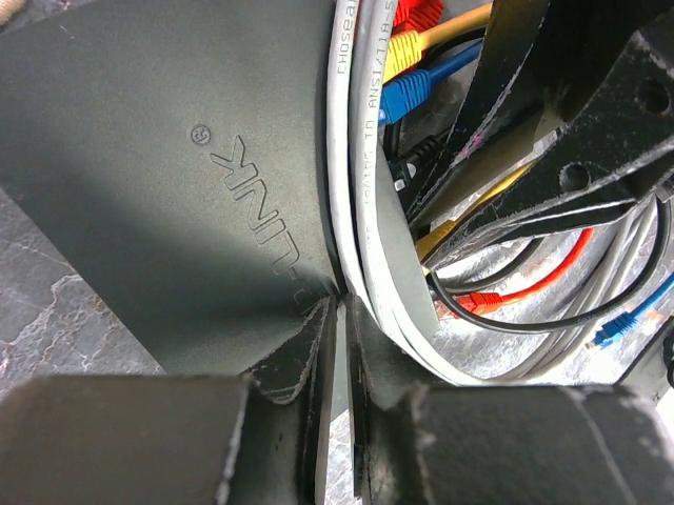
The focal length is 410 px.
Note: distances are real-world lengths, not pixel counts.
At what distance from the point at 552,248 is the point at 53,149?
27.0 cm

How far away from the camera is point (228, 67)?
0.114 m

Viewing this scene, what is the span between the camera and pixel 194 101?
0.113m

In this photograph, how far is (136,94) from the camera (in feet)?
0.354

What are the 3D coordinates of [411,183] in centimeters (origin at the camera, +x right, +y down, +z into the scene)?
(2.7, -2.8, 16.6)

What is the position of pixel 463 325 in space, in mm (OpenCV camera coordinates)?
(71, 42, 243)

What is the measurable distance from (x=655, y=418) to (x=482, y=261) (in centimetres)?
21.0

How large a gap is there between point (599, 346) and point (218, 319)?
1.144 feet

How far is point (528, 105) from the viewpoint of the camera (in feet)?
0.430

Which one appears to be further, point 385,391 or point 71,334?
point 71,334

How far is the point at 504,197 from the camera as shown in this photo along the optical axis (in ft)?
0.440

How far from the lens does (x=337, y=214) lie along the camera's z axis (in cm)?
13.4

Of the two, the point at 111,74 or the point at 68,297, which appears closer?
the point at 111,74

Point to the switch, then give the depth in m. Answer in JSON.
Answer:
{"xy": [159, 158], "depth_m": 0.114}

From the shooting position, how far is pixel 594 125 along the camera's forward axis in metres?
0.100

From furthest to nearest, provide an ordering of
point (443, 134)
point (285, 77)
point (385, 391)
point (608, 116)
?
point (443, 134) → point (285, 77) → point (608, 116) → point (385, 391)

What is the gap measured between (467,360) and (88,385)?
0.818 ft

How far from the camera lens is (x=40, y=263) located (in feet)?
0.400
